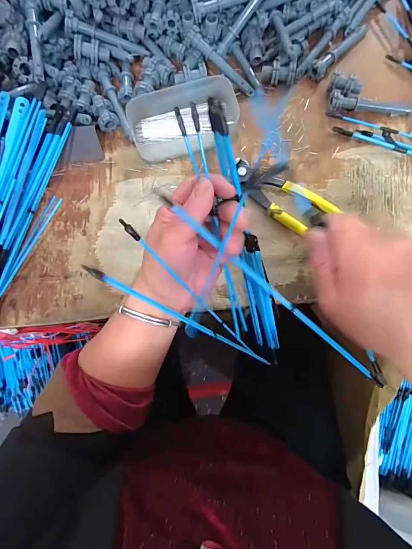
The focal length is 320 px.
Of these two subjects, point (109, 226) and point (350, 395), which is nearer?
point (109, 226)

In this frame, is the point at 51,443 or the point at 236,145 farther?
the point at 236,145

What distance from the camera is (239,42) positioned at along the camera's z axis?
379mm

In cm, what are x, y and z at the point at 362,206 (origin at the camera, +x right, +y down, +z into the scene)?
(17.7, -7.7, 36.2)

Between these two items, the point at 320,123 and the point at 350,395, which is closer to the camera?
the point at 320,123

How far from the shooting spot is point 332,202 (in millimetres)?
360

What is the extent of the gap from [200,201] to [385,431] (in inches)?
23.51

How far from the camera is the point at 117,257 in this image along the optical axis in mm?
366

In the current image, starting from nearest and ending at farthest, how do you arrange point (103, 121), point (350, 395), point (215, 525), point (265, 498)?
1. point (215, 525)
2. point (265, 498)
3. point (103, 121)
4. point (350, 395)

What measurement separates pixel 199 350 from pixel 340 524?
36.41 inches

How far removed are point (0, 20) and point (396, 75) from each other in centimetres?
45.8

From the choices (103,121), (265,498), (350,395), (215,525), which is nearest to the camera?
(215,525)

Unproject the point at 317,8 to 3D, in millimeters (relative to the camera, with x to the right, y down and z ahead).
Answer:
(128, -307, 369)

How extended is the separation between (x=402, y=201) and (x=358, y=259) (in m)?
0.220

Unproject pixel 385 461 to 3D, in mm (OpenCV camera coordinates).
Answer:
(334, 349, 595)

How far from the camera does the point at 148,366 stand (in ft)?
0.989

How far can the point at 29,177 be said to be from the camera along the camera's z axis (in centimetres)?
33.9

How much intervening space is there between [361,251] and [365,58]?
32.8cm

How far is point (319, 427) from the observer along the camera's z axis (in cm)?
45.6

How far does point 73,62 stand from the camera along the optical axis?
1.246 feet

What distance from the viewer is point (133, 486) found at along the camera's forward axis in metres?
0.237

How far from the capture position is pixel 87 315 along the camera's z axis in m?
0.358

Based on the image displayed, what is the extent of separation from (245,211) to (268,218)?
26 millimetres
